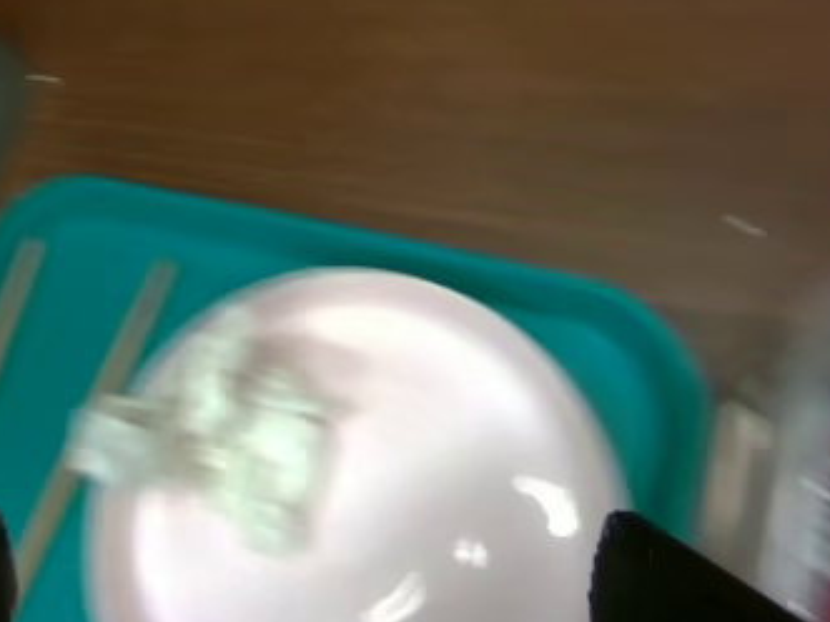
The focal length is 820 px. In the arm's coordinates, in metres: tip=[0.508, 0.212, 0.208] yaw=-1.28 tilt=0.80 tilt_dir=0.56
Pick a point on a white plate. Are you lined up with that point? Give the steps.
White plate: at (425, 610)
Going straight down, the gripper lands at: (455, 545)
Error right in the picture ≈ -0.012 m
Error up in the picture ≈ -0.022 m
Picture right, in the arm's axes = (cos(yaw), sin(yaw)) = (cos(-1.28), sin(-1.28)) = (0.287, -0.958)
Picture up, in the arm's axes = (-sin(yaw), cos(yaw)) = (0.958, 0.287)
Move = error right · picture right + error up · picture up = -0.012 · (0.287, -0.958) + (-0.022) · (0.958, 0.287) = (-0.025, 0.005) m
Target = tip + move = (0.508, 0.212) + (-0.025, 0.005) = (0.483, 0.217) m
Distance to move = √((-0.025)² + 0.005²) = 0.025 m
Lined up (within 0.02 m)? 0.025 ≥ 0.02, so no
